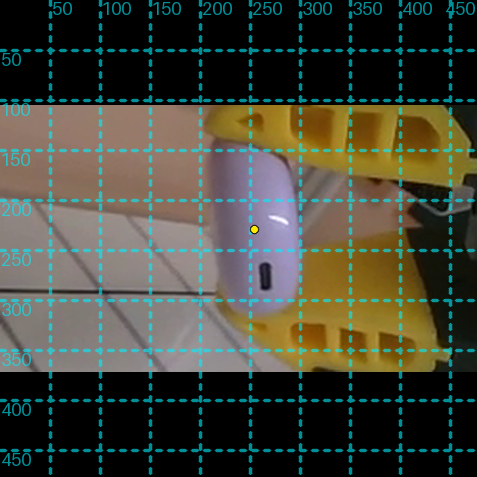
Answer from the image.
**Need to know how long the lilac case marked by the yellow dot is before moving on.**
4.1 cm.

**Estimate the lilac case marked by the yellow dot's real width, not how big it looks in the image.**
2.1 cm.

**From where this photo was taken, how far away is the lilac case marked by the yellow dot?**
17.8 cm.

